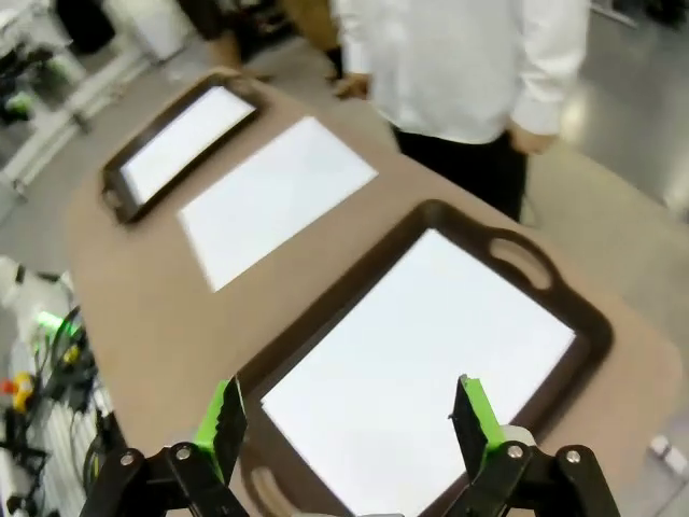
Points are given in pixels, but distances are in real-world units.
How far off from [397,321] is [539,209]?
1186 mm

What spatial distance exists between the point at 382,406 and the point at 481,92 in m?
0.516

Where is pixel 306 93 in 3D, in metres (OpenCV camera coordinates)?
(-0.240, -1.078, 2.201)

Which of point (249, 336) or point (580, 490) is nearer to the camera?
point (580, 490)

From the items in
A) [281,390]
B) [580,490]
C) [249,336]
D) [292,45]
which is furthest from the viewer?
[292,45]

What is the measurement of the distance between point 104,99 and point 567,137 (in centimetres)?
425.9

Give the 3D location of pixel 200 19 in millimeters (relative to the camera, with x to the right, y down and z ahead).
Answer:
(-823, -1420, 1781)

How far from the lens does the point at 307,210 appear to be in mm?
567

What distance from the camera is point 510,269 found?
42.2cm

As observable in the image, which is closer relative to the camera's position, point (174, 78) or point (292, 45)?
point (292, 45)

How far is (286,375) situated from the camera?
1.458 ft

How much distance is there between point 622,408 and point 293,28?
10.793ft

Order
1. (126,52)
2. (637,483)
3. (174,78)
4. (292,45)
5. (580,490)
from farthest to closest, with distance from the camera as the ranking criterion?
(126,52)
(174,78)
(292,45)
(637,483)
(580,490)

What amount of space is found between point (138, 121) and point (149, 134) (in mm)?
2576

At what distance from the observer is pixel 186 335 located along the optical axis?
0.525m

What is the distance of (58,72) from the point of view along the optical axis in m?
2.884

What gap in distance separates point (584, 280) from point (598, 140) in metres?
1.458

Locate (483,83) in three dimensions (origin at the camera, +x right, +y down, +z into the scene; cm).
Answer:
(22.8, -30.7, 56.3)

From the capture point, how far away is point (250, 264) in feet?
1.807

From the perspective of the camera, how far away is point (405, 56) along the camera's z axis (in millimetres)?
580

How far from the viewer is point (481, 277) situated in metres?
0.432

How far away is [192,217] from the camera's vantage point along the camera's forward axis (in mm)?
641

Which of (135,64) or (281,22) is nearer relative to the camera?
(281,22)
